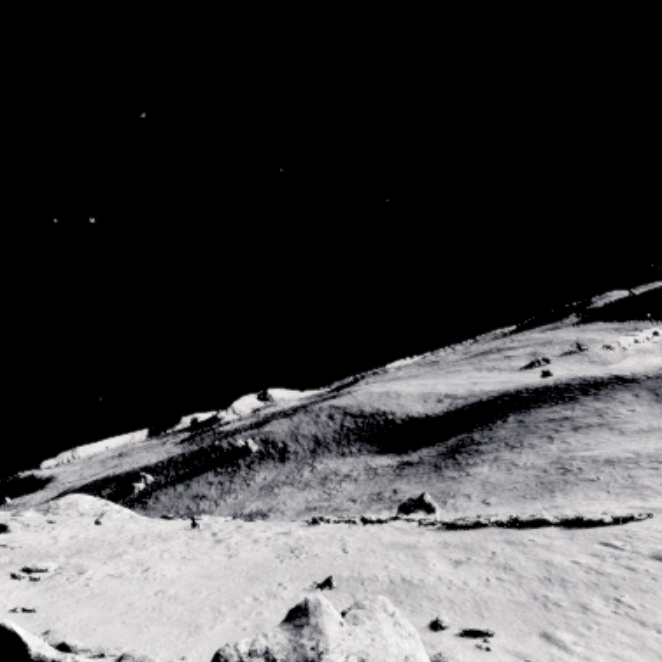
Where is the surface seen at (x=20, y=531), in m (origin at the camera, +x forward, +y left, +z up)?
(31.07, 16.99, -11.23)

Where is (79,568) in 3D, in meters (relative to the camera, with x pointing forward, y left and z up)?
(20.99, 9.39, -9.05)

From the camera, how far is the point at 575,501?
36773 millimetres

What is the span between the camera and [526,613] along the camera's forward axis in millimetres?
13623

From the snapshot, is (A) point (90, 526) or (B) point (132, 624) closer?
(B) point (132, 624)

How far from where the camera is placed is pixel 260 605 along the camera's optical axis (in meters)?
15.5

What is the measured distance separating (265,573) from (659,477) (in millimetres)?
31147

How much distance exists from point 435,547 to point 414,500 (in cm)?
2063

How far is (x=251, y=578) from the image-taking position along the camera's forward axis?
18.6 metres

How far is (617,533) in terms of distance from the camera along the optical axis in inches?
777

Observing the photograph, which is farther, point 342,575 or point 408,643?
point 342,575

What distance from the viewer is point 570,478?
140ft

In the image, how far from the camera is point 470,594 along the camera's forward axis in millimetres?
15231

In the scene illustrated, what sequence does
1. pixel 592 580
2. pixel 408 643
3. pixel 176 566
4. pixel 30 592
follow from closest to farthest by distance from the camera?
1. pixel 408 643
2. pixel 592 580
3. pixel 30 592
4. pixel 176 566

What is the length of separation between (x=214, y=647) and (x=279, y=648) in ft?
21.8

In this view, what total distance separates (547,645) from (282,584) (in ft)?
28.6

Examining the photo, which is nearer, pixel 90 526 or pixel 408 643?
pixel 408 643

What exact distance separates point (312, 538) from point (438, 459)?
53.4 m

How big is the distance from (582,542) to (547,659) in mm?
9425

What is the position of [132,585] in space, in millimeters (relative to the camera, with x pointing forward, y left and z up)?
(18112, 6456, -8447)

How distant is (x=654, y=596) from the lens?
13861mm

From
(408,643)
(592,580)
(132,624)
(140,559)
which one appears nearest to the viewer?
(408,643)

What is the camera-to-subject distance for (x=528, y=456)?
189 feet
